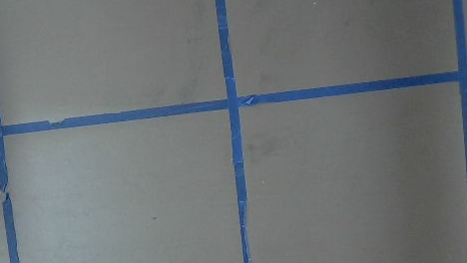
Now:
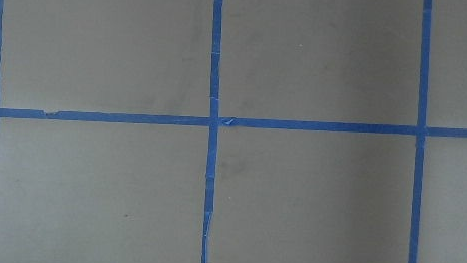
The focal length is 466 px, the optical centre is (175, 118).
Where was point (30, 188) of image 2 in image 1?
[48, 205]
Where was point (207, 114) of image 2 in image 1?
[224, 96]
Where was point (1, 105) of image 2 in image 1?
[3, 123]
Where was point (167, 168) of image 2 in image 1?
[190, 160]
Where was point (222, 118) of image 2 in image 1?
[241, 98]
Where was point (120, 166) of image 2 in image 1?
[140, 166]
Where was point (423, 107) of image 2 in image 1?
[462, 49]
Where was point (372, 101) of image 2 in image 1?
[404, 52]
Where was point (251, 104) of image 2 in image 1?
[270, 77]
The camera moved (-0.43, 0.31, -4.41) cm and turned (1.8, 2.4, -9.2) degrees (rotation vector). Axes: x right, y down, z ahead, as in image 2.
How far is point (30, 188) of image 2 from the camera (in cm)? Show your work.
In image 1: (48, 205)
Lens distortion: small
With the camera's turn undone = (48, 205) rotated by (-1.8, -2.4, 9.2) degrees = (12, 198)
Shift in x = 12 - 30 = -18 px
Pixels from centre = 12 - 175 = -163 px
Depth = (focal length * move right - pixels from centre * move ahead) / shift = (466 * (-0.43) - (-163) * (-4.41)) / (-18) = (-200.38 - 718.83) / (-18) = -919.21 / (-18) = 51.1 cm
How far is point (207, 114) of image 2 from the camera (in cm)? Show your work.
In image 1: (224, 96)
Lens distortion: small
With the camera's turn undone = (224, 96) rotated by (-1.8, -2.4, 9.2) degrees = (206, 117)
Shift in y = 117 - 114 = 3 px, too small to triangulate
Depth by eye ≈ 52.0 cm
